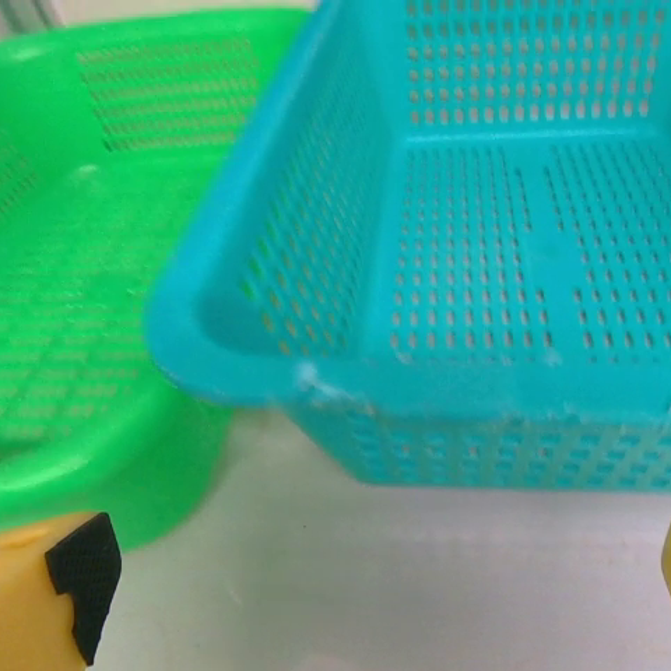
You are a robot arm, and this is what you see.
1. To line up with the green basket at (x=81, y=140), should the gripper sidestep left or right?
left
2. Lateral avoidance of the teal basket at (x=505, y=241): which direction should the gripper move?
left
3. Assuming the teal basket at (x=505, y=241) stays put, should the green basket at (x=81, y=140) be carried down or up in the picture to reach it?
down
